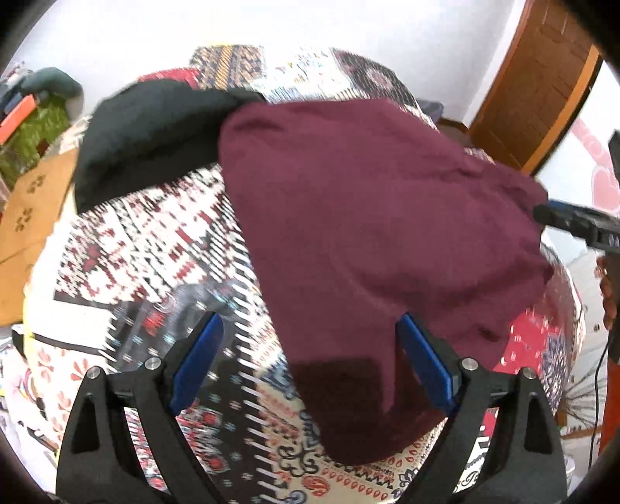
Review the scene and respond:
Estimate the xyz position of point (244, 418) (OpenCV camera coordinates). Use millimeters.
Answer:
(-43, 111, 125)

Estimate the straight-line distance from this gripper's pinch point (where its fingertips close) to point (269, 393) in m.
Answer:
0.067

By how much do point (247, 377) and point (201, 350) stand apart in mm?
76

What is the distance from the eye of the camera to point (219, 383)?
13.8cm

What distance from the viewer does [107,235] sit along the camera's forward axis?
187mm

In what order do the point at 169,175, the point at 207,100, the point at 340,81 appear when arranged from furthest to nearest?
the point at 340,81 → the point at 169,175 → the point at 207,100

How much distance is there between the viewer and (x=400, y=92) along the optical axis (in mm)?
554

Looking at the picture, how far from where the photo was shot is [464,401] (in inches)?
1.91

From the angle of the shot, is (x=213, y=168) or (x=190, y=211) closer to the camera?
(x=190, y=211)

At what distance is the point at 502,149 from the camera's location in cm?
133.7

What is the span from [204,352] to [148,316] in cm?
11.7

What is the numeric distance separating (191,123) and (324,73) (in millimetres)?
415

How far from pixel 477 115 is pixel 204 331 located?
2.410 metres

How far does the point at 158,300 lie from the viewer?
16.8cm

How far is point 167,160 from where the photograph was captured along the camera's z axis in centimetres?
22.2

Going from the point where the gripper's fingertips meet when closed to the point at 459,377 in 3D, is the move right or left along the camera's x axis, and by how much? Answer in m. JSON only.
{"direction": "right", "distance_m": 0.051}

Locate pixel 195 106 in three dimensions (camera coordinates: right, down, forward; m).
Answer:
(-0.118, -0.149, 0.193)

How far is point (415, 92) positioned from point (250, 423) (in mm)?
2000

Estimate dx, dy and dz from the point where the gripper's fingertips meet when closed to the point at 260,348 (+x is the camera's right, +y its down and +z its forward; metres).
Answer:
(-0.035, 0.034, 0.026)

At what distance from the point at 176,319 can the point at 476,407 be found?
0.634 ft

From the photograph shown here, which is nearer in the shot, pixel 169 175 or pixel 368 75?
pixel 169 175

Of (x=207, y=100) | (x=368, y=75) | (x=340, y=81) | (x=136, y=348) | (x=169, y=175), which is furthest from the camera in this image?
(x=368, y=75)

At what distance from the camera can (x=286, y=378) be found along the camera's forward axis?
0.476ft

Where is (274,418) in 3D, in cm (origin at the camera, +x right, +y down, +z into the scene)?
(-2.3, 11.0, 12.7)

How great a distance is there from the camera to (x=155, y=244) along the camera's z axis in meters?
0.194

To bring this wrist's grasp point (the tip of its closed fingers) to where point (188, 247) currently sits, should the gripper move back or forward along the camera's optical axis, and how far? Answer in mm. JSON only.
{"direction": "forward", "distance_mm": 66}

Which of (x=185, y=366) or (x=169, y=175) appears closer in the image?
(x=185, y=366)
